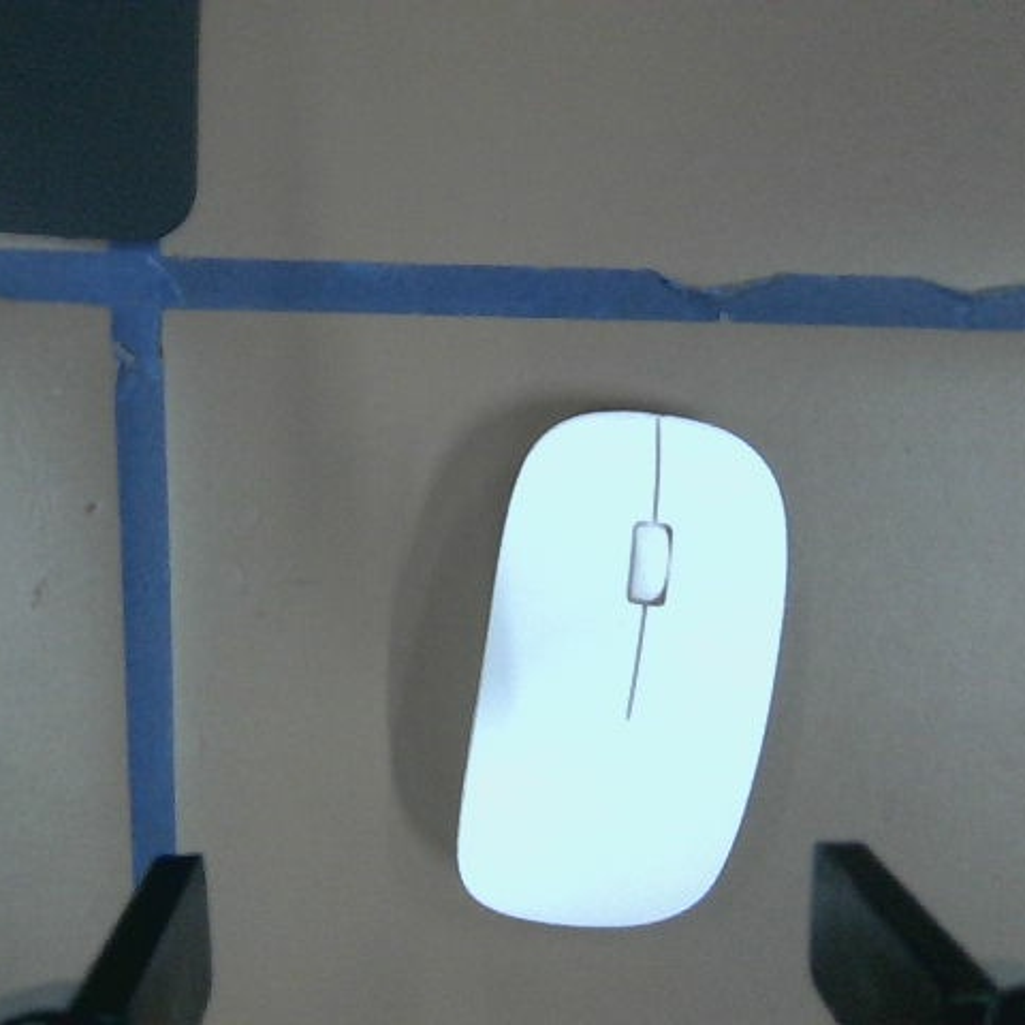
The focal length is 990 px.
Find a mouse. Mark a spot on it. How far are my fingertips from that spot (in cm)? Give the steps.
Where the fingertips would meet: pixel (504, 877), depth ≈ 16.0 cm
Mouse: pixel (631, 650), depth ≈ 19.8 cm
Forward = object depth - fingertip depth = 19.8 - 16.0 = 3.8 cm
Right of the fingertips ≈ 2.8 cm
Down from the fingertips ≈ -3.1 cm
Total distance = √(forward² + right² + down²) = √(3.8² + 2.8² + (-3.1)²) = 5.6 cm
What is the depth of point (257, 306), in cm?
19.2
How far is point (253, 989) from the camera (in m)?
0.229
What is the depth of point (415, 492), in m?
0.202
